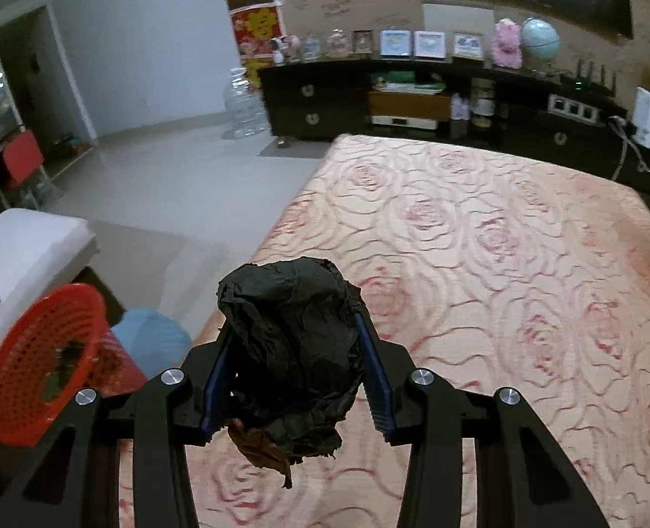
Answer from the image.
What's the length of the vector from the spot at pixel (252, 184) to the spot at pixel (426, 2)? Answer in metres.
1.28
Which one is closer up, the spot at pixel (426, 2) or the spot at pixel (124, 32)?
spot at pixel (426, 2)
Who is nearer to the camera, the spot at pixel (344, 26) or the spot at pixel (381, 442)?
spot at pixel (381, 442)
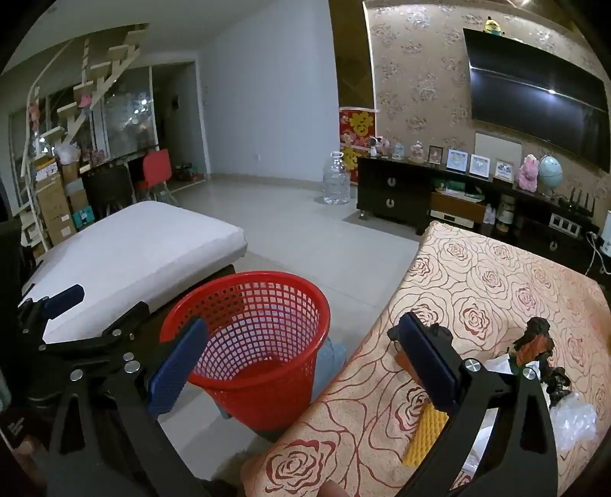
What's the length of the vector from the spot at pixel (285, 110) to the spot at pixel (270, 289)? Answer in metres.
2.31
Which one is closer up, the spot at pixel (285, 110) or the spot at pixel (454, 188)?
spot at pixel (454, 188)
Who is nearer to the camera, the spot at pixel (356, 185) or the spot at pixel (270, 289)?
spot at pixel (270, 289)
